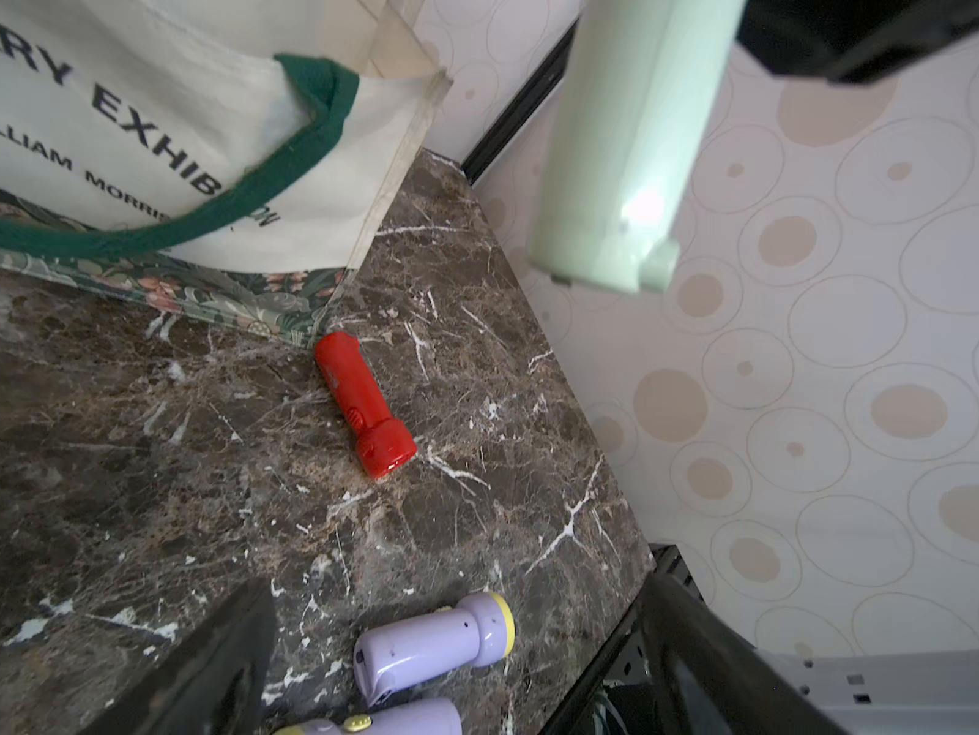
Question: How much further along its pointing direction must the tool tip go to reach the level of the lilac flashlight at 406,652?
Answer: approx. 10.0 cm

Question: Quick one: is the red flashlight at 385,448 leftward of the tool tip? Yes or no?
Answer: yes

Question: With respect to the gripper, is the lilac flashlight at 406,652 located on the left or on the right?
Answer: left

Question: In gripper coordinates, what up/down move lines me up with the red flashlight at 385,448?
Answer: 11.3 cm down

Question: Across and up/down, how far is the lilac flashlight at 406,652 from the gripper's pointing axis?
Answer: 3.2 cm left, then 19.0 cm down

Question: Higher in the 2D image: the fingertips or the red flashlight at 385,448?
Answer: the red flashlight at 385,448

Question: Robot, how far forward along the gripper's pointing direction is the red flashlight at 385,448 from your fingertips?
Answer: approx. 20.3 cm

